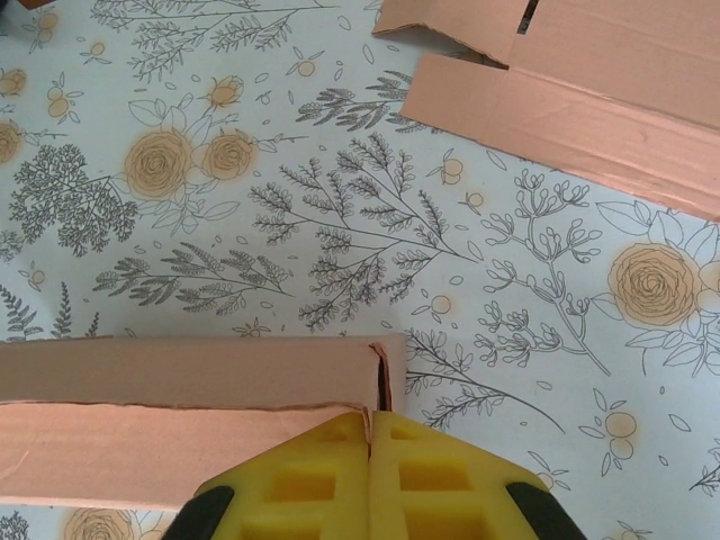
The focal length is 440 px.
Need depth of the surface at (293, 223) from the camera. (in centimetres) A rough figure will do. Just the number.
=> 23
Need depth of the surface at (358, 469) from the camera. (in centimetres) A rough figure will do. Just the number.
=> 7
Need depth of the surface at (178, 305) from the camera. (in centimetres) A rough figure will do. Just the number.
=> 23
Need depth of the surface at (176, 419) from the camera. (in centimetres) A rough figure will do. Just the number.
=> 10
Need depth of the surface at (221, 123) from the camera. (in centimetres) A rough figure will do. Just the number.
=> 24
